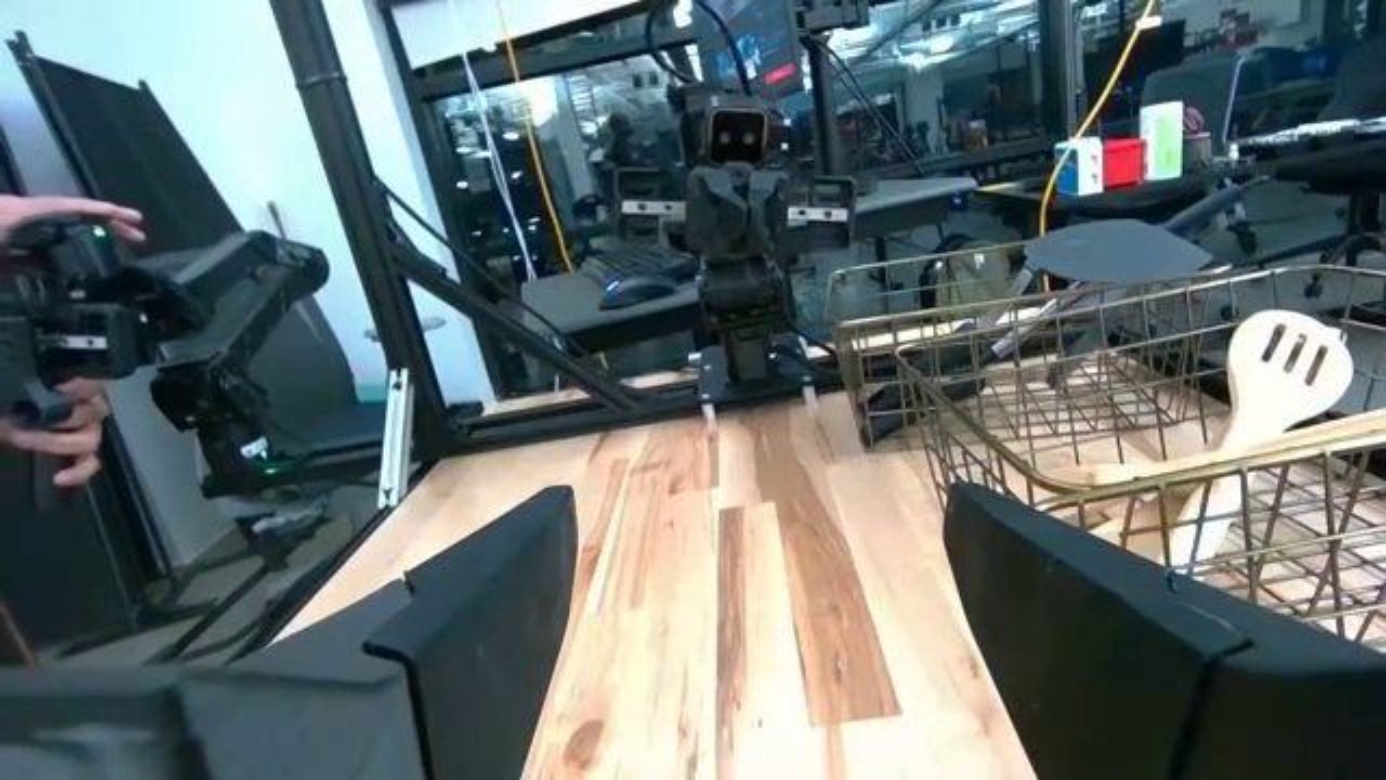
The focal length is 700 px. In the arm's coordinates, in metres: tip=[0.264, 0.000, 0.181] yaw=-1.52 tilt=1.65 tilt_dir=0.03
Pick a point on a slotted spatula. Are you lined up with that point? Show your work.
Slotted spatula: at (1287, 354)
Where the gripper would land if it went straight down: below the image
Gap right in the image ≈ 0.314 m
Gap up in the image ≈ 0.298 m
Image right, in the arm's axes = (cos(yaw), sin(yaw)) = (cos(-1.52), sin(-1.52)) = (0.051, -0.999)
Image up, in the arm's axes = (-sin(yaw), cos(yaw)) = (0.999, 0.051)
Move = gap right · image right + gap up · image up = 0.314 · (0.051, -0.999) + 0.298 · (0.999, 0.051) = (0.314, -0.298) m
New position = tip + move = (0.264, 0.000) + (0.314, -0.298) = (0.578, -0.298) m
Length of the move = √(0.314² + (-0.298)²) = 0.433 m
Lined up (within 0.02 m)? 0.433 ≥ 0.02, so no
